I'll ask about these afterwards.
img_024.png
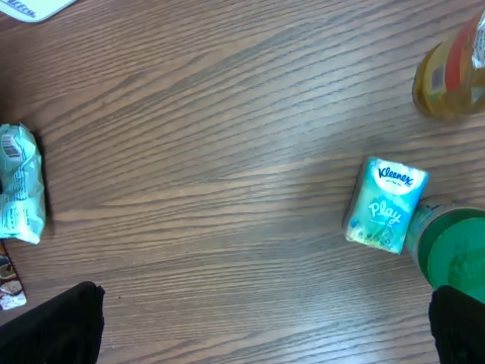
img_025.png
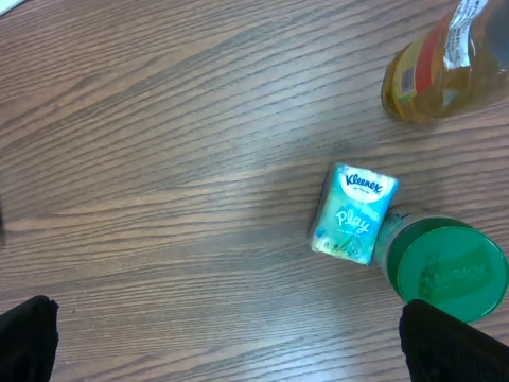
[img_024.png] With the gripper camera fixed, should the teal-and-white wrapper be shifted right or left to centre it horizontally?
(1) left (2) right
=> 2
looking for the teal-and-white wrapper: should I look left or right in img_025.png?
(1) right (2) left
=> 1
